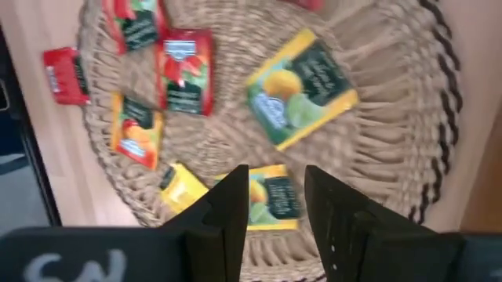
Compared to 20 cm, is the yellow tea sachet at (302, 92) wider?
no
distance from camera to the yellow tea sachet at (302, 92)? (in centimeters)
19.9 cm
